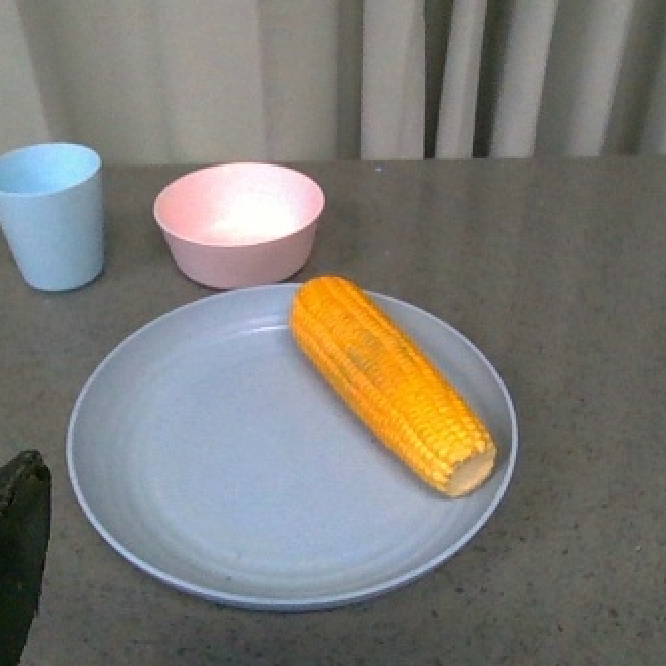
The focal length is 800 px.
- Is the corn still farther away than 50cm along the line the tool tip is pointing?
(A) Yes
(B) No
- B
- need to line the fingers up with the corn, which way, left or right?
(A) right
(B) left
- A
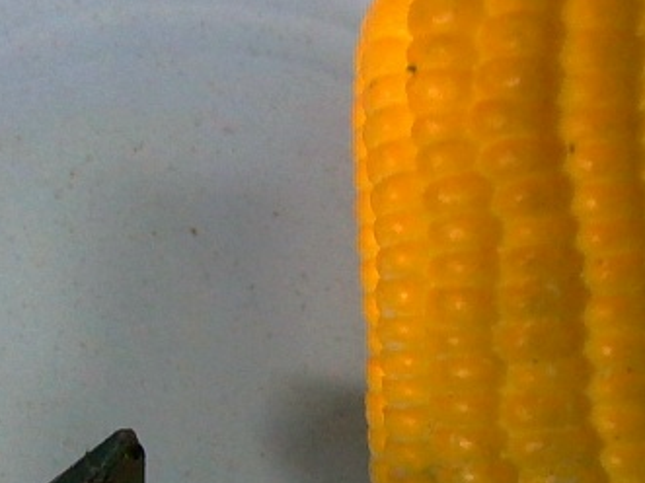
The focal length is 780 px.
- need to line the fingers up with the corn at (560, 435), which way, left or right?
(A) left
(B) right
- B
